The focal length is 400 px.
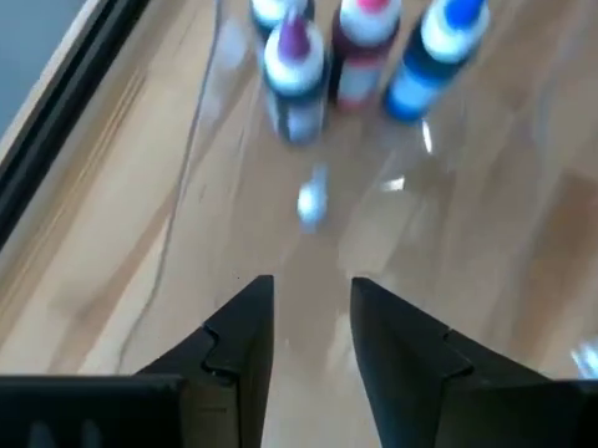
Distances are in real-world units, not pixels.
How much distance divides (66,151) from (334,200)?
19.8cm

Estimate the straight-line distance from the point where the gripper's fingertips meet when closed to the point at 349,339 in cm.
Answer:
17.0

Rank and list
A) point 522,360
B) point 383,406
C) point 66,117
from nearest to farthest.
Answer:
point 383,406 < point 522,360 < point 66,117

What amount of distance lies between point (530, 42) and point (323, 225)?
0.191 meters

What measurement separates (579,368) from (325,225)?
0.608 feet

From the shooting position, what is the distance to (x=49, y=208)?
0.931 ft

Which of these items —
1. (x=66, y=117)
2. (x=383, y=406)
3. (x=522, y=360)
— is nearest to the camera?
(x=383, y=406)

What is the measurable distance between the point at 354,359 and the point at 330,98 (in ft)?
0.583

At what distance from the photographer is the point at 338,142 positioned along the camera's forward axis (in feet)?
0.923

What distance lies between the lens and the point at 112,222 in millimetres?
281

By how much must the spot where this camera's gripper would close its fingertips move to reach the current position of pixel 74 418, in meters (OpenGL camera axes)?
(-0.025, 0.003, 0.076)

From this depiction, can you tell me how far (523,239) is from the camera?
271 millimetres

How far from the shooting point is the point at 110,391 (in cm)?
3.3

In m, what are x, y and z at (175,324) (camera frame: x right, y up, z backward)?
(-0.085, -0.069, -0.272)

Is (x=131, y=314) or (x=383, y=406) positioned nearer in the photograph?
(x=383, y=406)

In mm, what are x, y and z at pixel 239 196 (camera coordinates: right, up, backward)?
(-41, 19, -280)

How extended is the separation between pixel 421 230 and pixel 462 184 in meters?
0.042

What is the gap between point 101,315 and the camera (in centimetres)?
27.4

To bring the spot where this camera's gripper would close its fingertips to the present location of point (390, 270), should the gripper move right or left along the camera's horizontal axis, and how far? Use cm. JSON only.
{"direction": "right", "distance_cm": 5.5}

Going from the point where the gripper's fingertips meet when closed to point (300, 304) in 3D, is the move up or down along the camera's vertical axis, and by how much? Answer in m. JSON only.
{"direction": "down", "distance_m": 0.034}

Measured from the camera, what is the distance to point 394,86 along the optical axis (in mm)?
248

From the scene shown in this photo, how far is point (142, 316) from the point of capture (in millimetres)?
273

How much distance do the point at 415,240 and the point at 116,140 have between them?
223 millimetres

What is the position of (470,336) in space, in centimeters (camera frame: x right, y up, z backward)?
(11.1, -7.3, -26.5)

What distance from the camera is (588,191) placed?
272mm

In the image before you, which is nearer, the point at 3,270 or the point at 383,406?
the point at 383,406
